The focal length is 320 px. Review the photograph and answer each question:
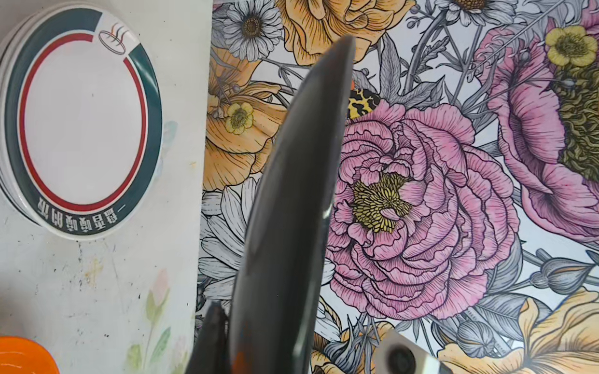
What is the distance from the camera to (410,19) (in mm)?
558

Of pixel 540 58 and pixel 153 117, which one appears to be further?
pixel 540 58

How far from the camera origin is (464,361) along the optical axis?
23.72 inches

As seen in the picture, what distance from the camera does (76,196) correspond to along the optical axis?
0.790 feet

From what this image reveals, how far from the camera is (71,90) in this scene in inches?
8.80

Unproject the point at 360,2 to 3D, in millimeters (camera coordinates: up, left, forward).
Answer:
(306, -104, 565)

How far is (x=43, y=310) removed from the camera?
259mm

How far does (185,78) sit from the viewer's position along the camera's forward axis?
45.9 cm

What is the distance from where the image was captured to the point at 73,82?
225mm

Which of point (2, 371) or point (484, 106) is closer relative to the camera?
point (2, 371)

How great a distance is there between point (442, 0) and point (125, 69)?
0.514 metres

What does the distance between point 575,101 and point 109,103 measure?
63.4cm

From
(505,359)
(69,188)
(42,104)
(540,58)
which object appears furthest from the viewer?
(505,359)

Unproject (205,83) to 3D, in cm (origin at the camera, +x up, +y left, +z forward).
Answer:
(16.7, 16.4, 52.6)

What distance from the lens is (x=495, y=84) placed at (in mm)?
554

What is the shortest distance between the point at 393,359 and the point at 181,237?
33.3 cm

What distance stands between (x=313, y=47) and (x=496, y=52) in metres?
0.283

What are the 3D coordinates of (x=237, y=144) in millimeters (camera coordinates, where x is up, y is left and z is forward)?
(78, 125, 618)

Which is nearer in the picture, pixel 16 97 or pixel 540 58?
pixel 16 97

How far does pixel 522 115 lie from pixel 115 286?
611 millimetres

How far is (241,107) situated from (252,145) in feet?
0.241

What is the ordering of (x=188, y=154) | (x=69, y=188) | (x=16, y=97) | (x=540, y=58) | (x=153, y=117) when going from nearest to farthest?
1. (x=16, y=97)
2. (x=69, y=188)
3. (x=153, y=117)
4. (x=188, y=154)
5. (x=540, y=58)

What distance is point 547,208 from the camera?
0.564 m
